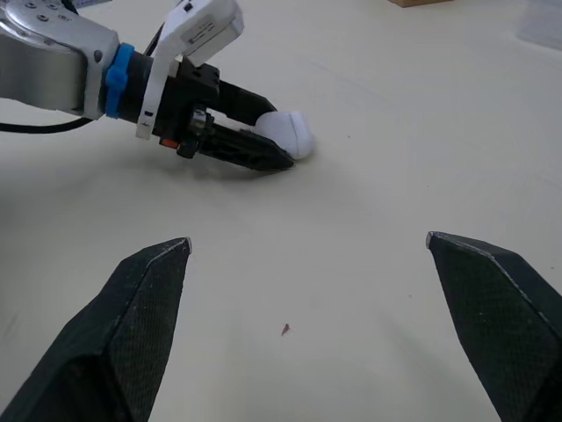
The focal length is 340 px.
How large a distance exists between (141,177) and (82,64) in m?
0.090

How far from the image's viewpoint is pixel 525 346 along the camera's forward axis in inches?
2.46

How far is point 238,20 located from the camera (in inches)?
8.21

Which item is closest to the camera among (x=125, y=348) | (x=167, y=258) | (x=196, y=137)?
(x=125, y=348)

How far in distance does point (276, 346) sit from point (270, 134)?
0.169 m

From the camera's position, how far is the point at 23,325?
190 millimetres

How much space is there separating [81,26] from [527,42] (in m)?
0.523

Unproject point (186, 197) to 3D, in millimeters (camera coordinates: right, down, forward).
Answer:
(-72, -11, 258)

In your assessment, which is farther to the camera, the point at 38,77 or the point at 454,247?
the point at 38,77

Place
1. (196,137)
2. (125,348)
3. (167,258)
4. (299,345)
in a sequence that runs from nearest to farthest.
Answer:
(125,348) → (167,258) → (299,345) → (196,137)

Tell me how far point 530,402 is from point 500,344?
1.1 cm

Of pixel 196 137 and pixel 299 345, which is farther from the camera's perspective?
pixel 196 137

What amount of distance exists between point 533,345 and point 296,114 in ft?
0.831

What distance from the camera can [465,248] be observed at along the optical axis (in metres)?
0.084

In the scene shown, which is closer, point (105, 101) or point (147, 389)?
point (147, 389)

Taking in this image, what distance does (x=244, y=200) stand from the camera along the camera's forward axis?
25.6cm

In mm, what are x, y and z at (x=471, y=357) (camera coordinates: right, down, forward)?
(46, 35, 81)

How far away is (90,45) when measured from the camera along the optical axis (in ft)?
0.687

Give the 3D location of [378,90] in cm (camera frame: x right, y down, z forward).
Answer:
(10.2, -13.0, 36.3)

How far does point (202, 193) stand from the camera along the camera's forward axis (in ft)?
0.857

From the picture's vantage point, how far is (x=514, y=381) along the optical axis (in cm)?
6.6

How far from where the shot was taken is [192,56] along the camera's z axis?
0.217 meters

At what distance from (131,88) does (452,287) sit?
224mm
